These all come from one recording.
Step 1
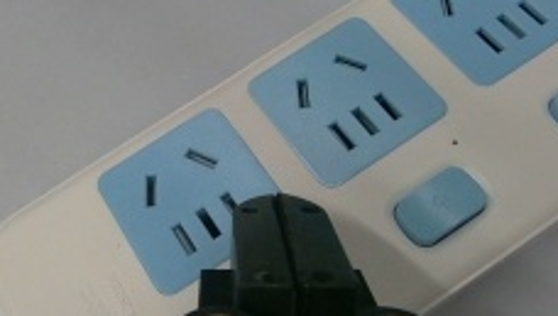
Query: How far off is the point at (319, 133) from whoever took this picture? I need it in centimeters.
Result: approximately 12.2 centimeters
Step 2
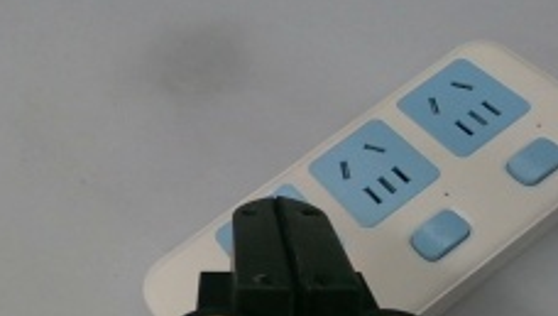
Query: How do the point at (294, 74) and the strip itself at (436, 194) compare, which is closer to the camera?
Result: the strip itself at (436, 194)
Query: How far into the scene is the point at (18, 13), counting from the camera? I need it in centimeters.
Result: approximately 32.5 centimeters
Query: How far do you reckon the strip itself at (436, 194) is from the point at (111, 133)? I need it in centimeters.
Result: approximately 15.6 centimeters
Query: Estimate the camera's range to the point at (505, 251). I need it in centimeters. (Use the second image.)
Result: approximately 17.7 centimeters
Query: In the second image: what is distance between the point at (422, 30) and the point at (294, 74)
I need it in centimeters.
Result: approximately 6.2 centimeters
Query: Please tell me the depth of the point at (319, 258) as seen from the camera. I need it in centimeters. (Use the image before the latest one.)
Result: approximately 7.9 centimeters
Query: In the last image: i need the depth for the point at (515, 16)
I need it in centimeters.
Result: approximately 25.8 centimeters
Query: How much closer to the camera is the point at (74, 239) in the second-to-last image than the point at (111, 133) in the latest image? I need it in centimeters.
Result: 14.4 centimeters
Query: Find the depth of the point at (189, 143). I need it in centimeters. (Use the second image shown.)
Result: approximately 24.8 centimeters
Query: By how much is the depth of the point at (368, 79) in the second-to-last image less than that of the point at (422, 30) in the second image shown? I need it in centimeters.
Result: 13.5 centimeters
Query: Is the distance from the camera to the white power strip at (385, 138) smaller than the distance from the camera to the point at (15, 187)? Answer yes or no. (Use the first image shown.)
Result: yes
